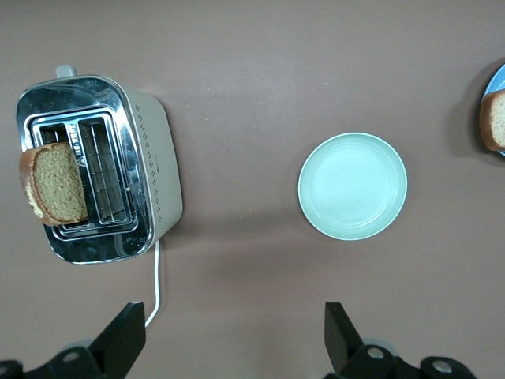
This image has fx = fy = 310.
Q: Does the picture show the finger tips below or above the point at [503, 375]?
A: In the picture, the finger tips are above the point at [503, 375].
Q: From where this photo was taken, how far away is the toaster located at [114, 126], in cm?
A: About 39.1 cm from the camera.
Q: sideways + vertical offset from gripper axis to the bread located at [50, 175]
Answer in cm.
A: Move 24.6 cm left and 6.5 cm up.
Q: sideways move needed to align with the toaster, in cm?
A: Close to 17.1 cm left.
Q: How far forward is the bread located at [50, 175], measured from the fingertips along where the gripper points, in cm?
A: Still 22.0 cm.
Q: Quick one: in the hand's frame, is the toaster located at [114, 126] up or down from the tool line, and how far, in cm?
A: Move 12.7 cm up.
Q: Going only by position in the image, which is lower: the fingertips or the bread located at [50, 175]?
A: The fingertips are lower in the image.
